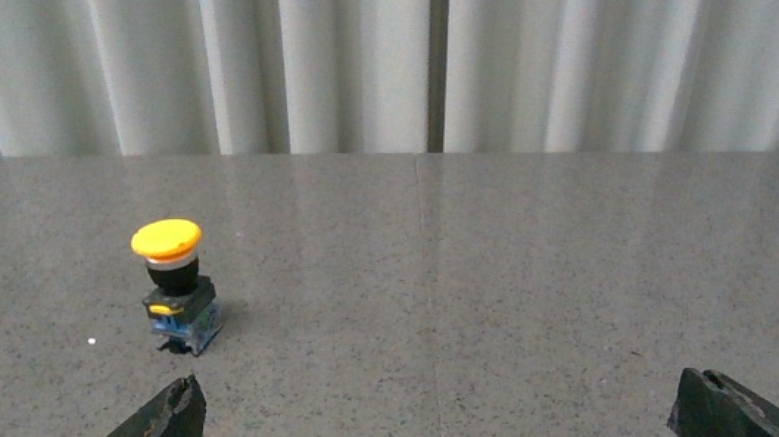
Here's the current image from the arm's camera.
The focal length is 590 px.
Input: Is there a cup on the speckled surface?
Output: No, there isn't.
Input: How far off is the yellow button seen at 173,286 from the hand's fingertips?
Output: 10.4 inches
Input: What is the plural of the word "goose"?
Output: Geese.
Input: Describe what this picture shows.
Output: A push button with a round yellow top and a dark and bluish base stands on a speckled grey surface, with pale ridged panels behind it and two dark gripper fingertips at the bottom corners.
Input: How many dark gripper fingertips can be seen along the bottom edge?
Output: There are two gripper fingertips in view.
